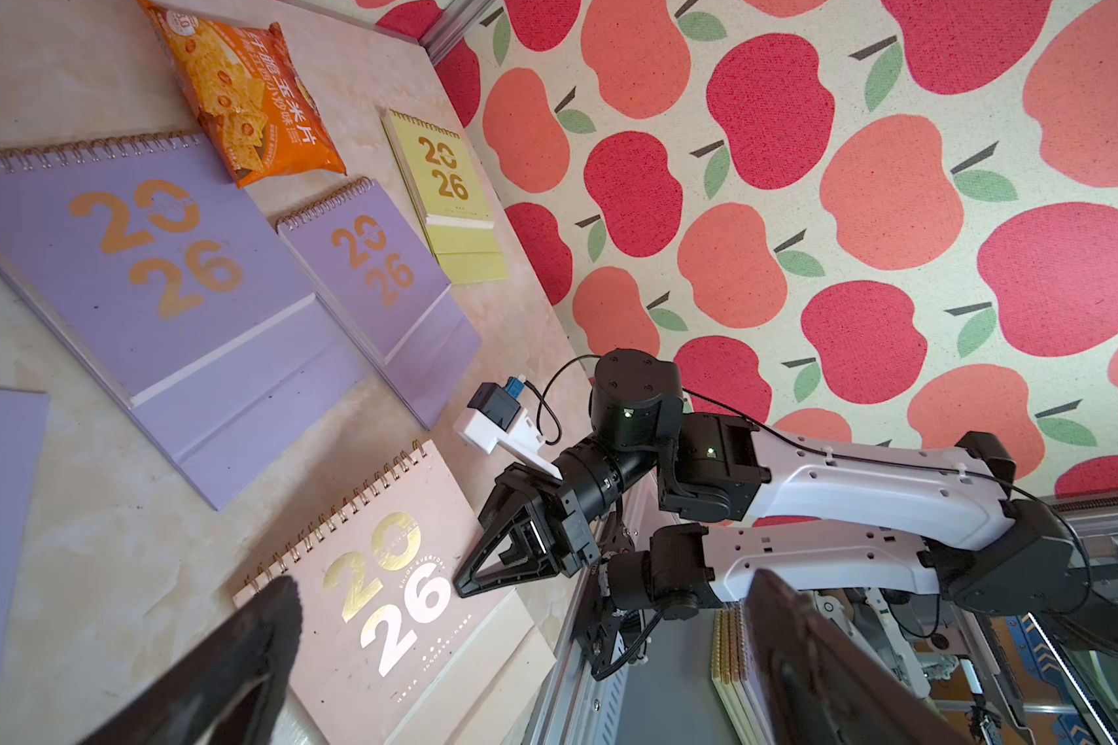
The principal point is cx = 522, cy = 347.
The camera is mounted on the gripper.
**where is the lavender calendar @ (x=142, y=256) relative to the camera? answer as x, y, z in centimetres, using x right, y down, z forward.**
(-24.2, -5.4, 28.3)

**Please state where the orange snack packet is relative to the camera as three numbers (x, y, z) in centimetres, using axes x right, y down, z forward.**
(-20.8, -18.1, 34.0)

